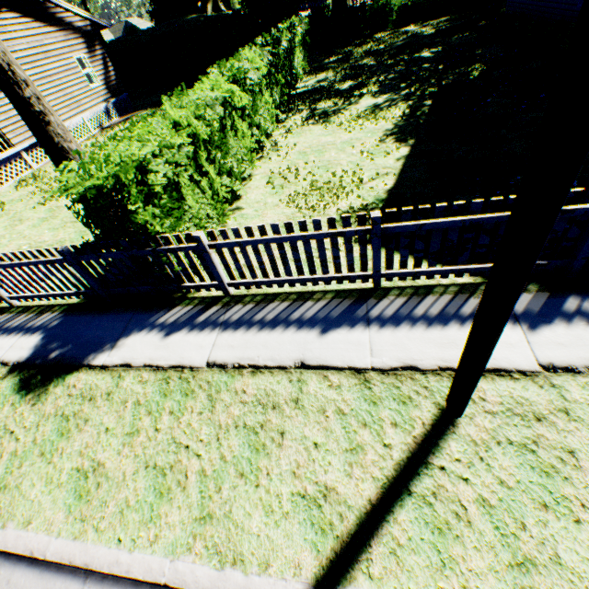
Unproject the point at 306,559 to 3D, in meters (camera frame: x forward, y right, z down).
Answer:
(2.49, 0.10, 2.23)

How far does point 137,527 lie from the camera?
114 inches

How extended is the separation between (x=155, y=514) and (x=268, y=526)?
1.19 metres

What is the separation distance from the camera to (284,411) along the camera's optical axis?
3408mm

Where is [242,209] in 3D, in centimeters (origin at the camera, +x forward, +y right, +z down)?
(732, -129, -212)

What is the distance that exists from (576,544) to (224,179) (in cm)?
735

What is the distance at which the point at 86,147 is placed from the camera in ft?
52.2

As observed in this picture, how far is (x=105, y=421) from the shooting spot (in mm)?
3812

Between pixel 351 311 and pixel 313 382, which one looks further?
pixel 351 311

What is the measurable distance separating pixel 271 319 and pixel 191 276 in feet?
5.45

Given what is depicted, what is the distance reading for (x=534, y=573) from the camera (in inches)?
85.4

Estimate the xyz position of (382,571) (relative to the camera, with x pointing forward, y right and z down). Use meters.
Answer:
(2.34, 0.70, 2.20)

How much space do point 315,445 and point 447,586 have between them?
1417 millimetres

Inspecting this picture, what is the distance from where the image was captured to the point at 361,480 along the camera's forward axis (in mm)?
2789

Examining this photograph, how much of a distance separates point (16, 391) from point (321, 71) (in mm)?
19726

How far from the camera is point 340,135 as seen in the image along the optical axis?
31.0ft

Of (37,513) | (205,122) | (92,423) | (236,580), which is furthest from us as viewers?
(205,122)

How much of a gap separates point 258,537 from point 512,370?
3079 millimetres

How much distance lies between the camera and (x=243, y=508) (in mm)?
2830

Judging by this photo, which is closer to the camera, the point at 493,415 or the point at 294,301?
the point at 493,415

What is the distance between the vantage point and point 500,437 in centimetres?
280

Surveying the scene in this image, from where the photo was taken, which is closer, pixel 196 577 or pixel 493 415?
pixel 196 577

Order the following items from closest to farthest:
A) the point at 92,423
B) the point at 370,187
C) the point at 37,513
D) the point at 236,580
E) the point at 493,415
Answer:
the point at 236,580, the point at 493,415, the point at 37,513, the point at 92,423, the point at 370,187
